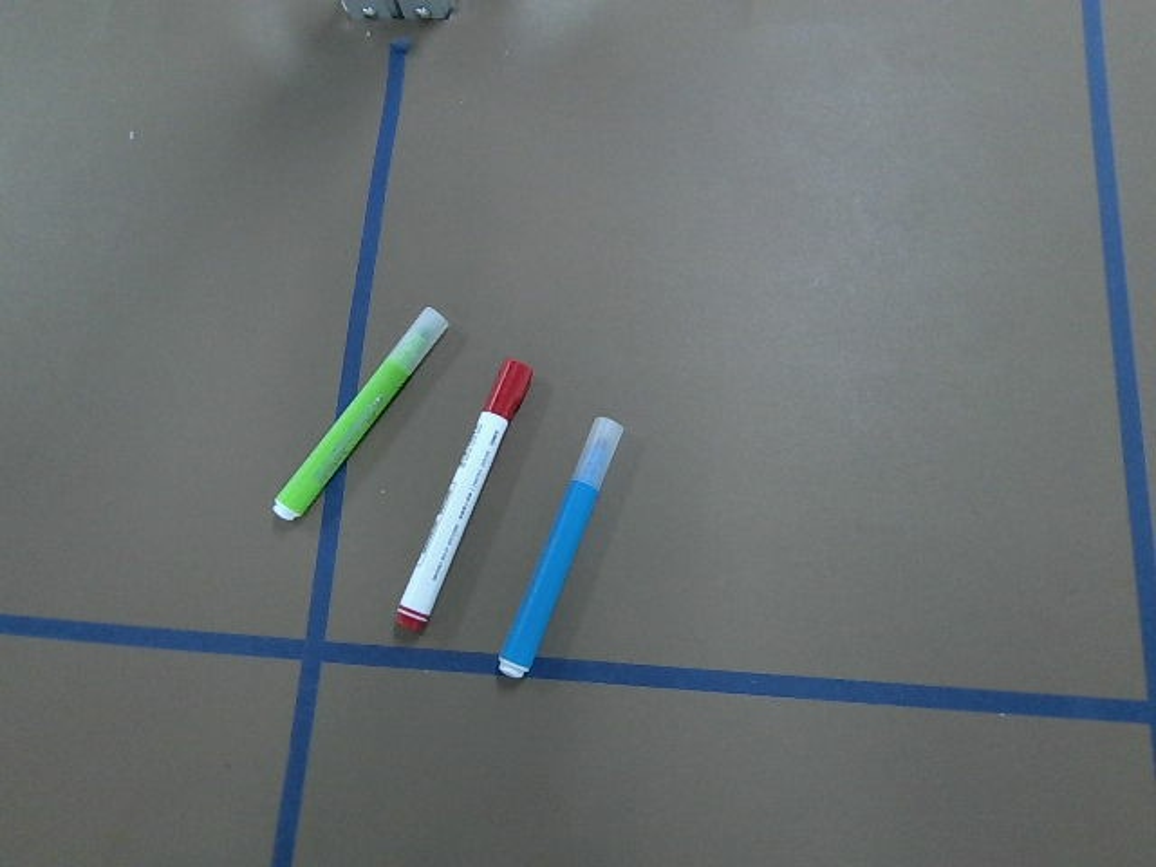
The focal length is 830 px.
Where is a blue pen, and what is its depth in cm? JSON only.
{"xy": [548, 582], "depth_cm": 40.1}
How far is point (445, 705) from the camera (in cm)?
40.1
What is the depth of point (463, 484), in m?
0.416
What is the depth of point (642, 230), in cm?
46.0
